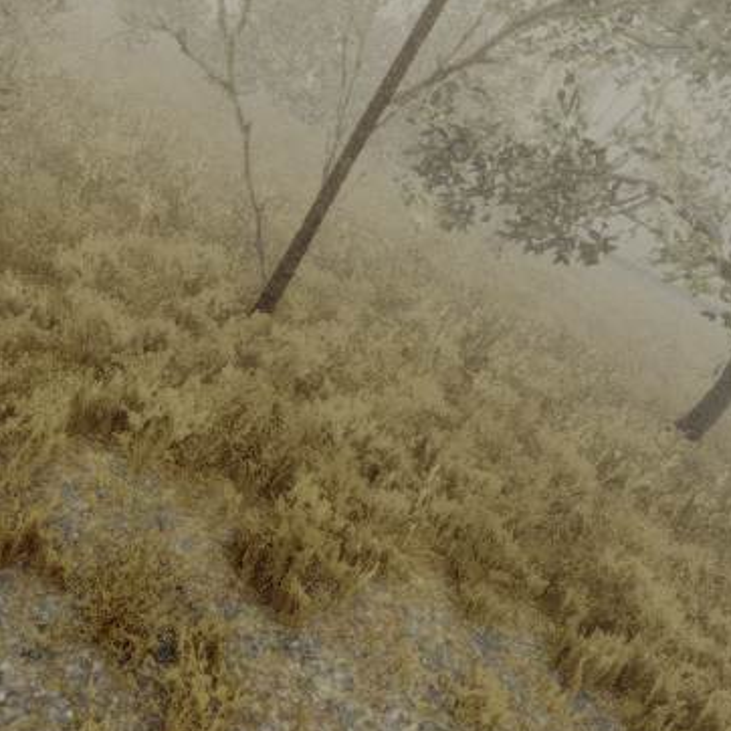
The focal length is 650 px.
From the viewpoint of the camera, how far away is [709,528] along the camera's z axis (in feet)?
26.5

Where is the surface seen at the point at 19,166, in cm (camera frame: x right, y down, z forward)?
(-395, -227, 693)

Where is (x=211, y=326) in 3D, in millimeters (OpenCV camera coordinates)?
(-1568, -395, 6321)

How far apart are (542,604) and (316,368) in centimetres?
281

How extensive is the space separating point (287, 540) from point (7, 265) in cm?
408

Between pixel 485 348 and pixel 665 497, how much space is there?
2.81 meters

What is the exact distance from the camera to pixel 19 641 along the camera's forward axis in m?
2.84

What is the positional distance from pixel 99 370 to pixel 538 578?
4015 millimetres

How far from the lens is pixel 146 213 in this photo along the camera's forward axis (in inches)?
289

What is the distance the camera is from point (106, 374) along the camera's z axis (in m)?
4.87

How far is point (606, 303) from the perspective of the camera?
19.3 metres

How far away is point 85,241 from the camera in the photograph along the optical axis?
560 centimetres

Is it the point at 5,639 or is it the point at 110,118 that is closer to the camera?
the point at 5,639

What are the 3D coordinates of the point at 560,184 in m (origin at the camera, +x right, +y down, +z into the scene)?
(2.85, -2.71, 10.12)

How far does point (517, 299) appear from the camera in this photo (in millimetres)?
13084

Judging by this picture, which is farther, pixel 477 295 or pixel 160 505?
pixel 477 295

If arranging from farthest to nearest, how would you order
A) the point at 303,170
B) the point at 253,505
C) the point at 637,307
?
1. the point at 637,307
2. the point at 303,170
3. the point at 253,505

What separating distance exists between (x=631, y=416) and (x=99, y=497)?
299 inches

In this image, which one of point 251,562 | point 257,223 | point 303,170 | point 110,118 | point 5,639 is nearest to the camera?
point 5,639

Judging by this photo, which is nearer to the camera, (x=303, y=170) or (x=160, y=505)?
(x=160, y=505)

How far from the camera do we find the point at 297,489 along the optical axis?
170 inches

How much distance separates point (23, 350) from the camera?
4.88 m

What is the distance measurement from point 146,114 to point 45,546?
9.46 metres
